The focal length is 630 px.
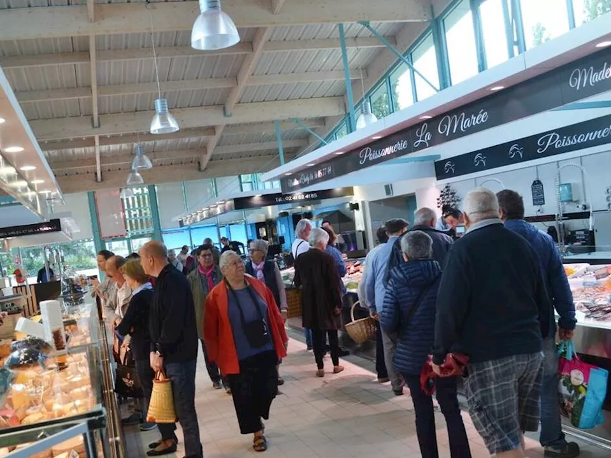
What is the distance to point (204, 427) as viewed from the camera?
18.7 ft

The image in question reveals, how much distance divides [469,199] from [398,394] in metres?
3.17

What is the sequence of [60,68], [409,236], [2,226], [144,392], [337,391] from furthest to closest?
1. [2,226]
2. [60,68]
3. [337,391]
4. [144,392]
5. [409,236]

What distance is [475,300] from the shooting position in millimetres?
3117

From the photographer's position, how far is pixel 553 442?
407cm

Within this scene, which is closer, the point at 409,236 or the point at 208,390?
the point at 409,236

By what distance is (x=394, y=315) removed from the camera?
3992 mm

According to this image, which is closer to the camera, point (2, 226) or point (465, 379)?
point (465, 379)

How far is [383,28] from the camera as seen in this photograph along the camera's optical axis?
13.5 meters

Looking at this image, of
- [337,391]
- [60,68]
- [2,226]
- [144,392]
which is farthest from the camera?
[2,226]

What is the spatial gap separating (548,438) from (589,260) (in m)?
4.19

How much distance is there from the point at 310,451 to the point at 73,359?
2.05m

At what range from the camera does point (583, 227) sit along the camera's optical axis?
10038mm

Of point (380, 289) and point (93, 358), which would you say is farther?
point (380, 289)

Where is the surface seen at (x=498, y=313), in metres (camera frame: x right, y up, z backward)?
(0.95, -0.42, -3.11)

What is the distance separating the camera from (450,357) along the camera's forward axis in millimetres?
3154

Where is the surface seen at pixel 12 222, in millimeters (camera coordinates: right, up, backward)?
(-6986, 152, -14671)

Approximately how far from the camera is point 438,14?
37.4 ft

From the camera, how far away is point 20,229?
14763 millimetres

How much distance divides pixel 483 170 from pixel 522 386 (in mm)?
8819

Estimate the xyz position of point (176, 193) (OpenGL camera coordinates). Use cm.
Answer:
(-563, 153, -2718)

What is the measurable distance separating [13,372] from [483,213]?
2528 millimetres

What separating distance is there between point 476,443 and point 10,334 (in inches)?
213
